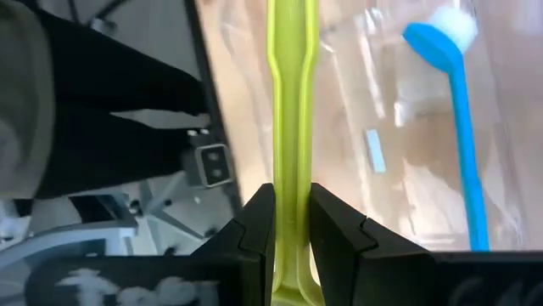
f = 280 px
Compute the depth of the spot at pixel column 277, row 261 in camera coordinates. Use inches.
About 4.0 in.
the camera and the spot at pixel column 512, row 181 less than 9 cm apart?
Nope
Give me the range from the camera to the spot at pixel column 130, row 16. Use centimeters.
165.6 cm from the camera.
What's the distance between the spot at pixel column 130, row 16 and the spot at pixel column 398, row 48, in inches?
Around 73.5 in, point to point.
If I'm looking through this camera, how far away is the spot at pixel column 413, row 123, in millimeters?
231 mm from the camera.
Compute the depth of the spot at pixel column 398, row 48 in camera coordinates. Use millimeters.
229 mm, roughly.
